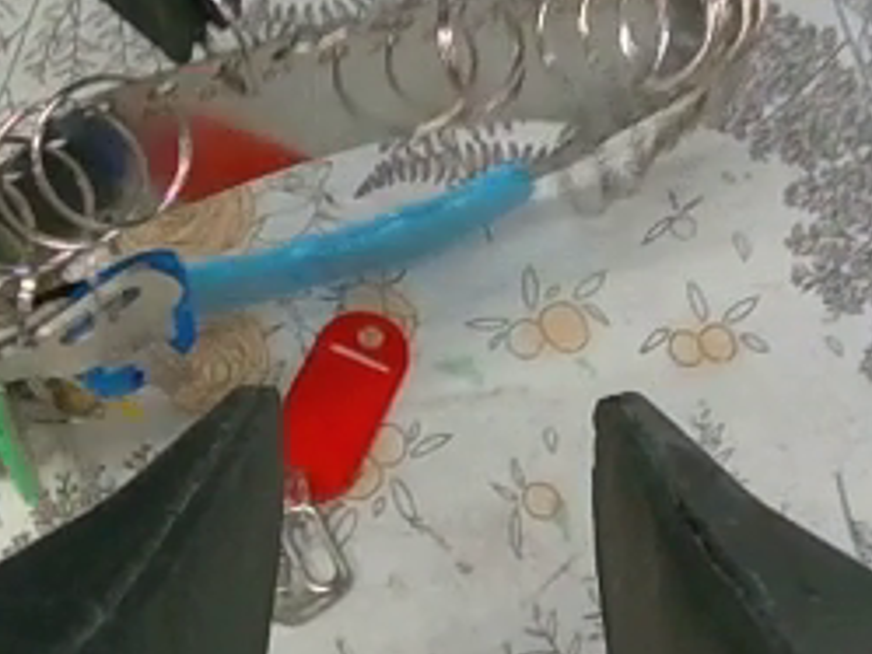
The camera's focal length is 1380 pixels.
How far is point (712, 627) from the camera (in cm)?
8.6
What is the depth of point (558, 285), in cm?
33.0
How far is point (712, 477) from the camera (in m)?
0.116
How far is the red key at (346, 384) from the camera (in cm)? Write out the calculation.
Real size ≈ 4.3 cm
Edges: (302, 481), (378, 316)
Size in pixels = √((378 − 302)² + (481 − 316)²) = 182 px
Distance from the camera = focal length × real size ÷ size in pixels = 1380 × 4.3 ÷ 182 = 32.6 cm
